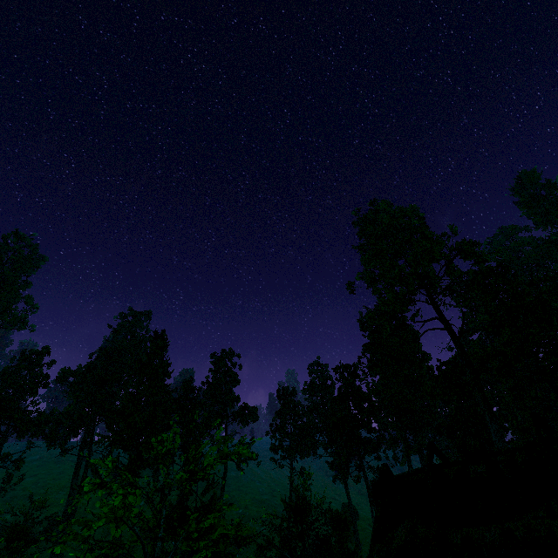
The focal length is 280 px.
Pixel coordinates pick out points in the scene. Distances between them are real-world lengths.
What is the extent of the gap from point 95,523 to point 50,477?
3119 inches

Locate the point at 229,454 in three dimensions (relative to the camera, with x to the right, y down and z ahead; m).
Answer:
(-2.96, 10.57, 16.78)

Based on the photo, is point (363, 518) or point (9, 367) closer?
point (9, 367)

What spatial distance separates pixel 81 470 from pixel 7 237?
60369 mm

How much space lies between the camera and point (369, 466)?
49.7 metres

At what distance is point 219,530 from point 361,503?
83.1 meters

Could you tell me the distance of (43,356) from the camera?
4572 cm

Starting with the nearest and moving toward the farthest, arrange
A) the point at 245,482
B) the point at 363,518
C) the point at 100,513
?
the point at 100,513, the point at 363,518, the point at 245,482

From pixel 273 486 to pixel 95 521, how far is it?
247 feet

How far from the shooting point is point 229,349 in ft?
185

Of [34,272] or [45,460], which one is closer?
[34,272]

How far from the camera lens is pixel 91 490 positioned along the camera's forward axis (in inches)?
515

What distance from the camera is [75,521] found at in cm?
1260

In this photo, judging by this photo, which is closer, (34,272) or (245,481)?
(34,272)

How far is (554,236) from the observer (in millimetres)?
60094

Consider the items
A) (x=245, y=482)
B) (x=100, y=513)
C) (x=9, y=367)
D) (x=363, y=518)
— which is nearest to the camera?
(x=100, y=513)

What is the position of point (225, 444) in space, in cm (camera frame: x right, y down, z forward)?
(-320, 985, 1662)

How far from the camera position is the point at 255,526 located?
2019 inches

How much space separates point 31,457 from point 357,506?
8945 cm

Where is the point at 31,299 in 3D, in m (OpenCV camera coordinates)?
(-54.10, 4.48, 61.06)

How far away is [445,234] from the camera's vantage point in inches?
1617

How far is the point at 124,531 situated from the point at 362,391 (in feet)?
157

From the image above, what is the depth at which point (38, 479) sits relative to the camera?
64.0 m
